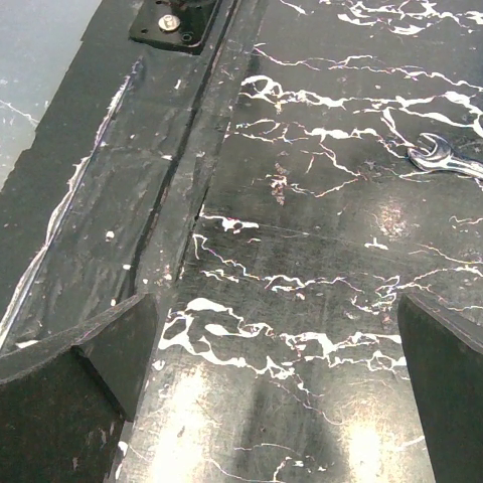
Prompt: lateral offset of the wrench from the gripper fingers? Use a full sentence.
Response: The off-center distance of the wrench from the gripper centerline is 5.0 inches right.

